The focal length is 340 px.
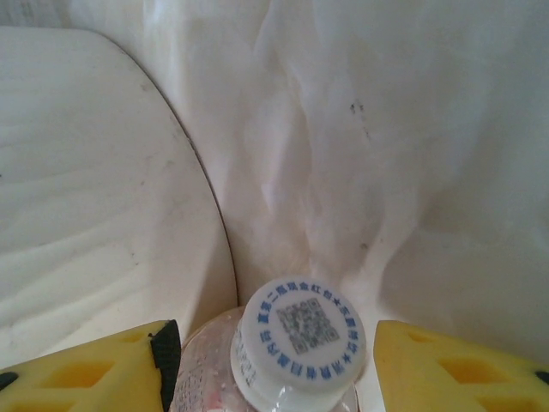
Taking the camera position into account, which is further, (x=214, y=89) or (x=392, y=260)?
(x=214, y=89)

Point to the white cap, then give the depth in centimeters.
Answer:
[300, 330], 7.5 centimeters

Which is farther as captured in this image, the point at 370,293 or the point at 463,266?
the point at 370,293

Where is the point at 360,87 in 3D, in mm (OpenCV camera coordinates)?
(21, -30, 81)

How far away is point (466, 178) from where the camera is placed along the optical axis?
0.236 ft

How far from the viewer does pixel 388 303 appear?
10.0cm

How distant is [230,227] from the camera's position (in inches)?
5.80

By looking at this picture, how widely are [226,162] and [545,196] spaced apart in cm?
10.0

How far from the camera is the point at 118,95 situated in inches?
5.18

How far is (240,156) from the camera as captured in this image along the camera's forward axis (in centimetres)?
12.5

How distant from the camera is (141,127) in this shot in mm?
131

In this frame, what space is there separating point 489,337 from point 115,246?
4.43 inches

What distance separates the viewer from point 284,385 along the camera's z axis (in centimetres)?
7.1

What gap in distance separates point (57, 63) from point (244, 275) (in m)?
0.11

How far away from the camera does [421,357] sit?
0.07m

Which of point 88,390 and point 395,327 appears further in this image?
point 395,327

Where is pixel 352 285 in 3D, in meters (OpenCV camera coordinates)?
(0.025, 0.024, 0.108)

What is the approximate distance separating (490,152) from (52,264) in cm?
11.8
